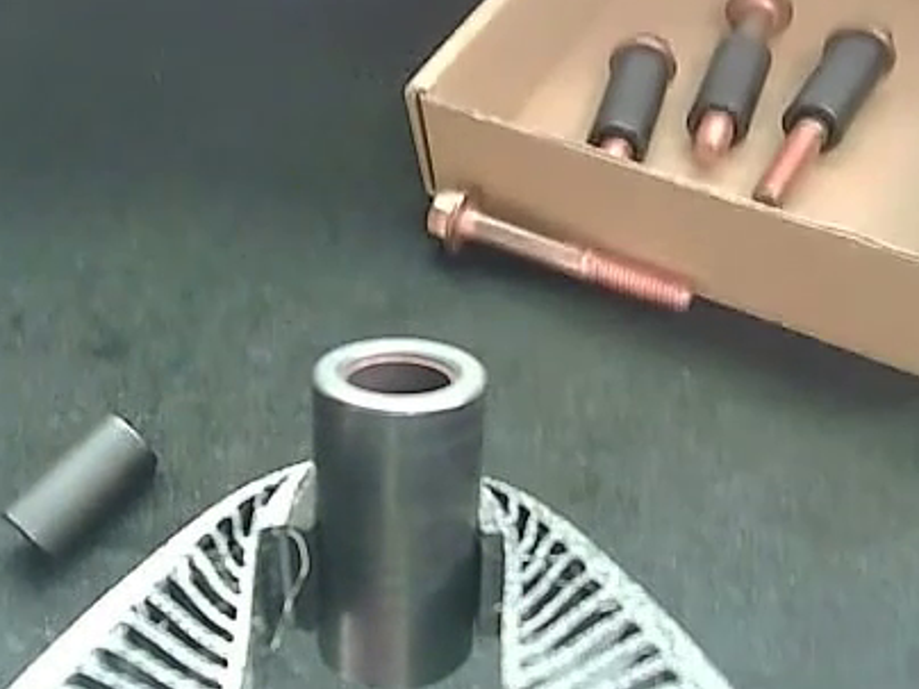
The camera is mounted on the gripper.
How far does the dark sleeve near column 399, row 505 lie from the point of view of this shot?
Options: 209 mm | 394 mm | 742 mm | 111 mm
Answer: 111 mm
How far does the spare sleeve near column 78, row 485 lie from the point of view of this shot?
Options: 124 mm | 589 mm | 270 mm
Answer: 270 mm
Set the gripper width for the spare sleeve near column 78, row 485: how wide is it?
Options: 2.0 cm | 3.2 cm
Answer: 2.0 cm
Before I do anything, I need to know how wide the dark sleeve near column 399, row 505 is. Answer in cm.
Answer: 1.8 cm.
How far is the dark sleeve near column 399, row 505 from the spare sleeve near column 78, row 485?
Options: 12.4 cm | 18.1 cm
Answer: 18.1 cm
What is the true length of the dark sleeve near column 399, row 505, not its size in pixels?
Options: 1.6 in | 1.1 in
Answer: 1.6 in
